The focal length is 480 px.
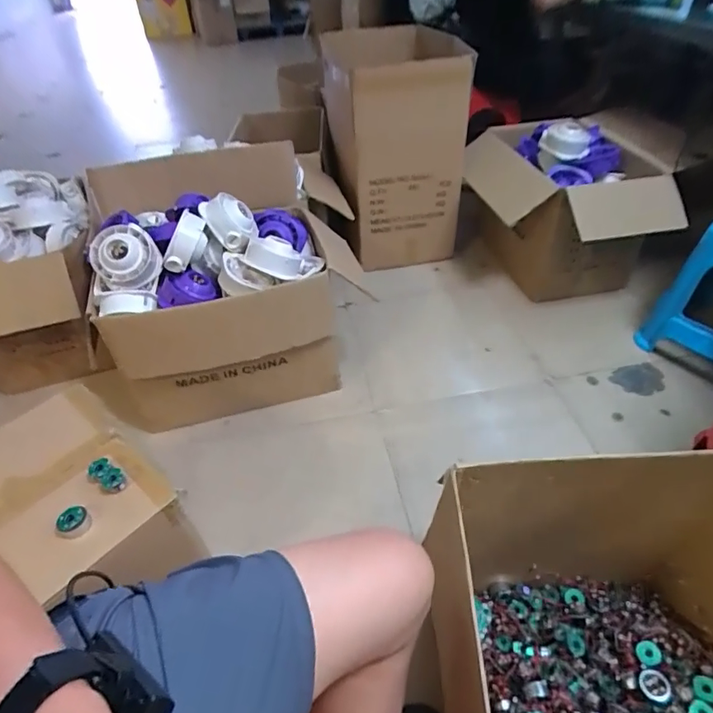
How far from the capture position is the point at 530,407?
4.627 ft

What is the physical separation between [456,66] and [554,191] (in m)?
0.474

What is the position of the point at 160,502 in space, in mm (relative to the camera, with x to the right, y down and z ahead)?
(-279, 207, 688)

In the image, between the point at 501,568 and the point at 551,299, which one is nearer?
the point at 501,568

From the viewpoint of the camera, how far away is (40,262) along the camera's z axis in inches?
51.25

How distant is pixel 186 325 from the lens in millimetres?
1096

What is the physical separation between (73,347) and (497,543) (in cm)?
124.5

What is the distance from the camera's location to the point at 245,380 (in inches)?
52.34

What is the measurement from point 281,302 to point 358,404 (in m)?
0.441

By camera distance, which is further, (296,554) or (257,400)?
(257,400)

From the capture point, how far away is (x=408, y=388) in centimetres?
157.5

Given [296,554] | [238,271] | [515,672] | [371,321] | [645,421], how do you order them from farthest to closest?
[371,321] > [645,421] > [238,271] > [515,672] > [296,554]

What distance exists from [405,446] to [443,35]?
6.284ft

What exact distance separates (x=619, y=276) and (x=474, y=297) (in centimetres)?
51.6

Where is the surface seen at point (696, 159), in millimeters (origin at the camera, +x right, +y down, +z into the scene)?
(1002, -579, 1426)

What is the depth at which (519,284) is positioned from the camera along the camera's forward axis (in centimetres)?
185.9

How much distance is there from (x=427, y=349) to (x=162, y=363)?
0.799 m

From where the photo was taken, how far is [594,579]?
0.911 m

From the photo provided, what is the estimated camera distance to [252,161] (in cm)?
130.5

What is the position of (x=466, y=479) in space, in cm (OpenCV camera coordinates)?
(15.5, 17.3, 68.0)

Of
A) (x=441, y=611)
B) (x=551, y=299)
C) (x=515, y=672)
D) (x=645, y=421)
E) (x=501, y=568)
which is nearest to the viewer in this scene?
(x=441, y=611)

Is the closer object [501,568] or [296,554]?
[296,554]

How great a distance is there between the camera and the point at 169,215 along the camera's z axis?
116.4cm
